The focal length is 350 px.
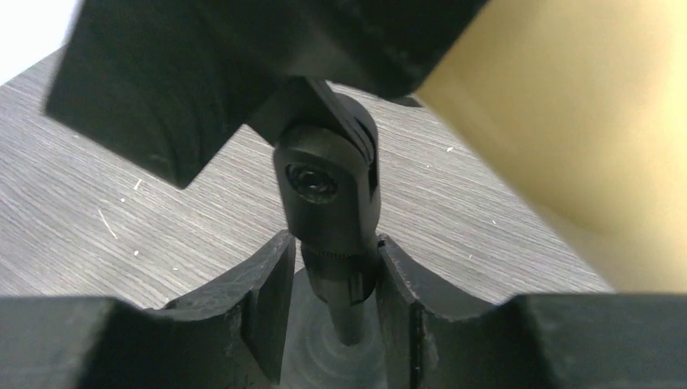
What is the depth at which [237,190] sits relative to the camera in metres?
0.291

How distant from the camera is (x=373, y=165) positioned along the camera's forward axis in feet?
0.291

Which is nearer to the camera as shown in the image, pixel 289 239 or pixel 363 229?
pixel 363 229

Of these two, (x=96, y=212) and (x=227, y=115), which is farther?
(x=96, y=212)

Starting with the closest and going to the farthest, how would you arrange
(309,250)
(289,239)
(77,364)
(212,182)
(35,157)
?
(77,364), (309,250), (289,239), (212,182), (35,157)

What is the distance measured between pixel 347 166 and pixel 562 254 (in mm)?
235

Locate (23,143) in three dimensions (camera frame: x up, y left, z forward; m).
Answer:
(0.054, 0.305, 0.334)

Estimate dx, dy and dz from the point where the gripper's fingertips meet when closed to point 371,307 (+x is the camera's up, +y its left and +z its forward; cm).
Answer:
(-4.9, -2.3, 6.5)

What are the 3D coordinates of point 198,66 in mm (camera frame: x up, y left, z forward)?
(20, 21, 53)

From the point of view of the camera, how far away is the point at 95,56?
4.9 centimetres

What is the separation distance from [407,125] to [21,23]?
0.509 metres

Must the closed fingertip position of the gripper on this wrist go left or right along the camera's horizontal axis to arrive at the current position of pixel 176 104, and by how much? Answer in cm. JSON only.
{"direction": "left", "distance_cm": 2.3}

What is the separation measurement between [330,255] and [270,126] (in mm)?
43

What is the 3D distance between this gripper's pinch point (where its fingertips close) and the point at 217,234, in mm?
150

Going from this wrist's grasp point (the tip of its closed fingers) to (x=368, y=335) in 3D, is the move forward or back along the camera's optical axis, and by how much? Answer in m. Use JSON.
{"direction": "forward", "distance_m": 0.058}

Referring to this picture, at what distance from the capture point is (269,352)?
9.5 cm

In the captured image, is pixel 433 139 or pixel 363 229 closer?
pixel 363 229

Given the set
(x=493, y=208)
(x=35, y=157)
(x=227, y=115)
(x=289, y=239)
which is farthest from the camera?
(x=35, y=157)

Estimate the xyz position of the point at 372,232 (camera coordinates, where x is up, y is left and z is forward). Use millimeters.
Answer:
(-10, -10, 102)

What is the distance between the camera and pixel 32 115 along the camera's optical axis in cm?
35.5

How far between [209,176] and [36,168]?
16.4cm

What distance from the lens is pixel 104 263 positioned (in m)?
0.260

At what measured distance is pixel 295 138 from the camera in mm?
77

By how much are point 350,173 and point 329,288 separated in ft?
0.170

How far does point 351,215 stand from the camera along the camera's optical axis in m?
0.090

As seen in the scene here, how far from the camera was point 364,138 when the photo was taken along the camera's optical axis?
0.084m

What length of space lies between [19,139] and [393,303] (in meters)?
0.415
